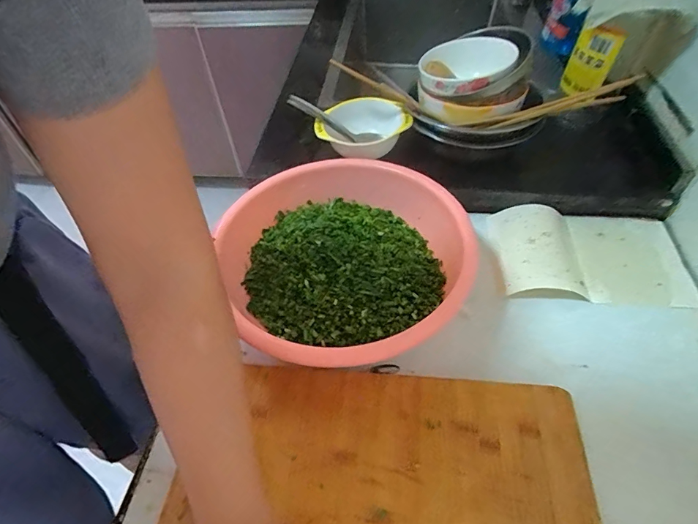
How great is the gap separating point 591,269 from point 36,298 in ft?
1.92

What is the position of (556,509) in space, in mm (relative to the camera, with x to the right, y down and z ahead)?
(173, 206, 352)

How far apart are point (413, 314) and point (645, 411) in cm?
26.0

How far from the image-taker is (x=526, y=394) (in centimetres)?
41.3

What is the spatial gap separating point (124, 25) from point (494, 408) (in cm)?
41.0

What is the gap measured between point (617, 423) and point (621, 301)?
142 mm

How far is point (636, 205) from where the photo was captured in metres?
0.58

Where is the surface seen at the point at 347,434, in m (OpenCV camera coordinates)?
(-0.001, 0.165, 0.406)

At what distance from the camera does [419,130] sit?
0.59m

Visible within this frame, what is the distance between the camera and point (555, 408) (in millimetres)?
403

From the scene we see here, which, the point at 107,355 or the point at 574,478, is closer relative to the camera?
the point at 574,478

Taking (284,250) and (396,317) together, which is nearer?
(396,317)

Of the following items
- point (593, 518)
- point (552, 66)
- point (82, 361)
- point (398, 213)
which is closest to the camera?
point (593, 518)

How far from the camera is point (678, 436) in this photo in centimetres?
42.4

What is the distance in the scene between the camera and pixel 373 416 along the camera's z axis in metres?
0.42

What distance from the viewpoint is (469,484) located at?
14.56 inches

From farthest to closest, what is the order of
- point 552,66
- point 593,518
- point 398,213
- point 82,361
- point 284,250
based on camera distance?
point 552,66 > point 398,213 > point 284,250 > point 82,361 > point 593,518

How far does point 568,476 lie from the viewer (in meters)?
0.37

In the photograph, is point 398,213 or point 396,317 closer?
point 396,317

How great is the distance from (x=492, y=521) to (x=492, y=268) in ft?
0.91

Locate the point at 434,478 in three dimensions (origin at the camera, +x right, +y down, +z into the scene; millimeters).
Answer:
(76, 191, 373)

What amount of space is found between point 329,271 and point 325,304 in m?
0.04

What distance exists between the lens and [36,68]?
19.3cm
